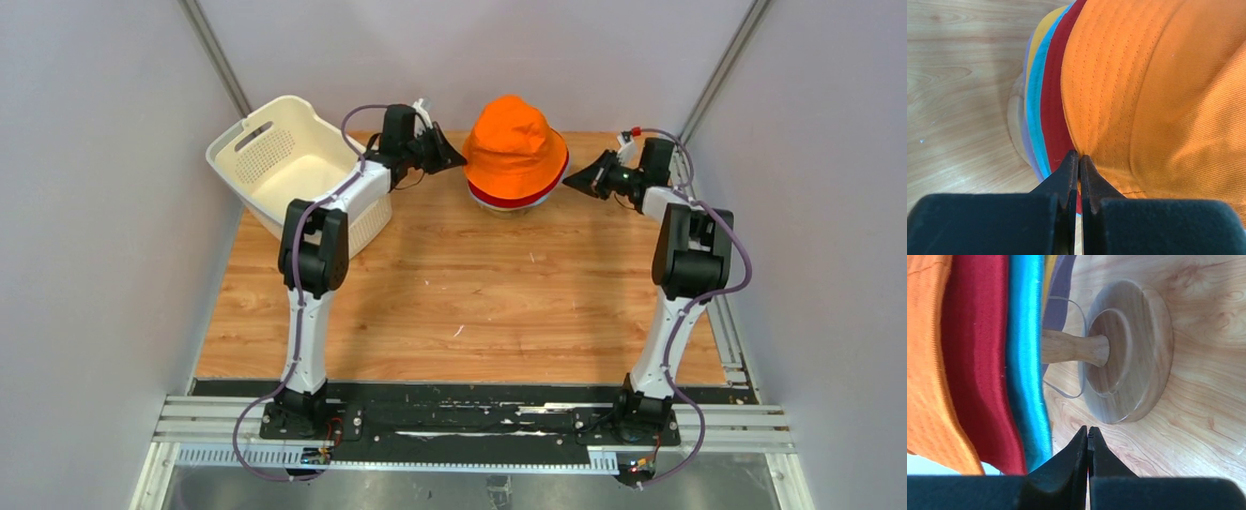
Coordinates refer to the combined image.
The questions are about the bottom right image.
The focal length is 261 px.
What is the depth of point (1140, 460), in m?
0.268
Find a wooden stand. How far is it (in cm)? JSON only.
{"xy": [1131, 346], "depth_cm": 24.8}
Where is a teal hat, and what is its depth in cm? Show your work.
Pixel: (1023, 358)
Edge pixels: (1006, 364), (1041, 362)
Apparent size = √((1041 − 1006)² + (364 − 362)²) = 35 px
Physical size ≈ 1.9 cm
Depth = focal length × physical size / apparent size = 261 × 1.9 / 35 = 14.2 cm
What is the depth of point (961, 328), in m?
0.130
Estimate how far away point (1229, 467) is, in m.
0.182
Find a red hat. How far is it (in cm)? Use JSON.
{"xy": [976, 358], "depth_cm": 13.4}
